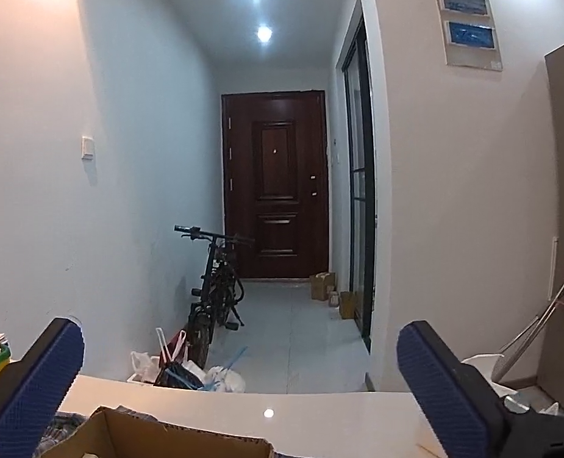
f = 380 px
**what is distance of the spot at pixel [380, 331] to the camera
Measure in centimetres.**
174.8 centimetres.

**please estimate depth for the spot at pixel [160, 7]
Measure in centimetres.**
208.3 centimetres.

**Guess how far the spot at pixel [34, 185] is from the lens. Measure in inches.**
40.2 inches.

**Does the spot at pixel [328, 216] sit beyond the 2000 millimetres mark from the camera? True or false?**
True.

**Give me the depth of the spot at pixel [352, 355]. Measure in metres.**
2.377 metres.

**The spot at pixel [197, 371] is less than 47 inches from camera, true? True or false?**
False.

